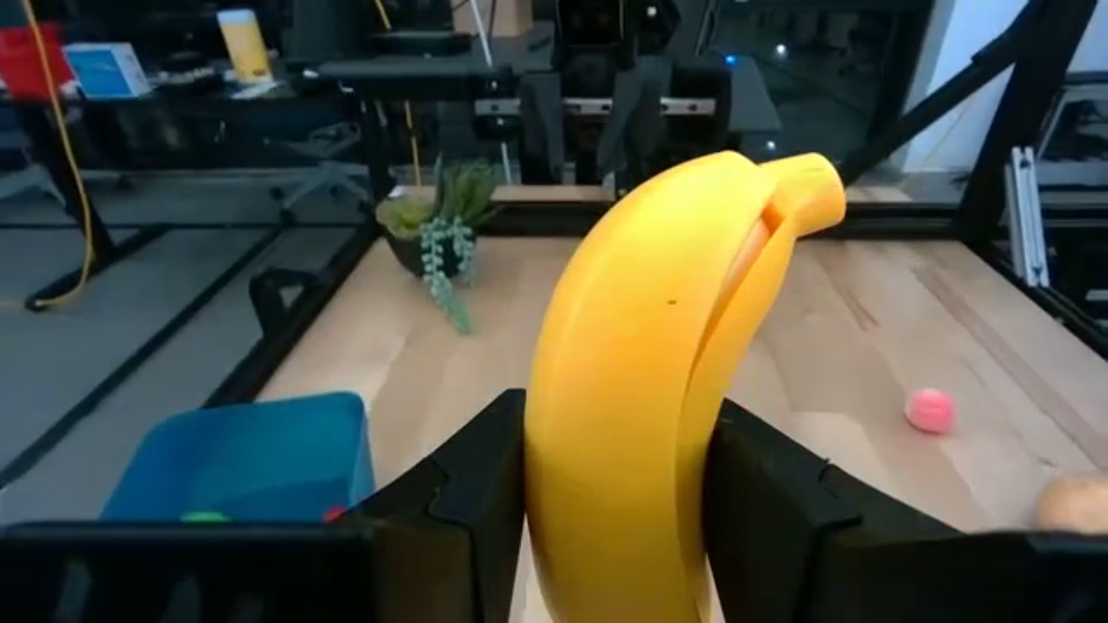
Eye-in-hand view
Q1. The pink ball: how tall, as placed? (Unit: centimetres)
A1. It stands 2.6 cm high.

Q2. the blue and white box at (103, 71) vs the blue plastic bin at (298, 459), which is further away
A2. Probably the blue and white box.

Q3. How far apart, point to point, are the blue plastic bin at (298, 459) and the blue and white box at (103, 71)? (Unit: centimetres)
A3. Somewhere around 202.5 cm.

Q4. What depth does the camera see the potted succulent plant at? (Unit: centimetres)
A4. Roughly 56.2 cm from the viewpoint.

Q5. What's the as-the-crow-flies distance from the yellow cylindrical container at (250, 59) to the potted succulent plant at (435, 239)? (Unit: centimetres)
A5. Around 174.6 cm.

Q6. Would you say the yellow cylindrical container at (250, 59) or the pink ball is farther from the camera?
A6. The yellow cylindrical container is farther.

